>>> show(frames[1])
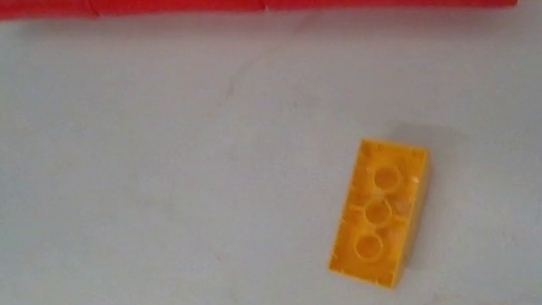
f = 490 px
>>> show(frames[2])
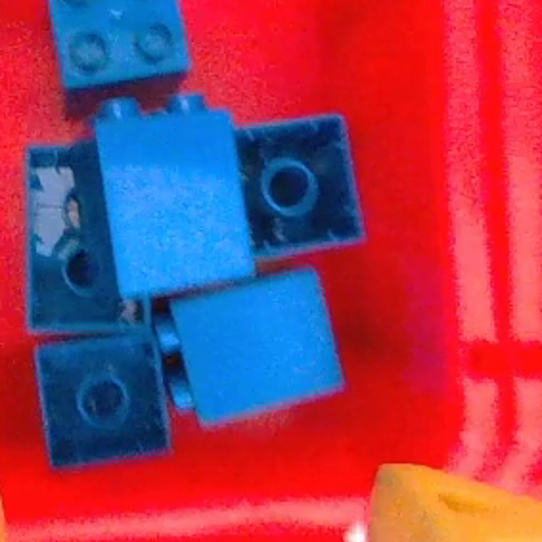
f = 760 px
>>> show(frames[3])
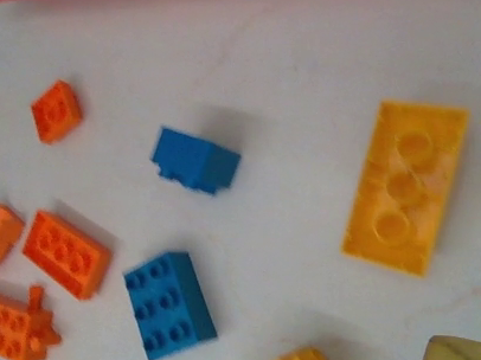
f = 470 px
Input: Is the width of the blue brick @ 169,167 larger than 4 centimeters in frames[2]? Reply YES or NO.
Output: NO
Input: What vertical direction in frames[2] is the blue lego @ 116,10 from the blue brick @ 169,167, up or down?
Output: up
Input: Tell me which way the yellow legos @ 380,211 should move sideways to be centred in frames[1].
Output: left
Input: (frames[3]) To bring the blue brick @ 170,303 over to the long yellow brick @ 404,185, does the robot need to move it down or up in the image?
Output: up
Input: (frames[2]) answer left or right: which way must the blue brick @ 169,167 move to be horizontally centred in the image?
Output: right
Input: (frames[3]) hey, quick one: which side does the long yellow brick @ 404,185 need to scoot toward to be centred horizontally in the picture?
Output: left
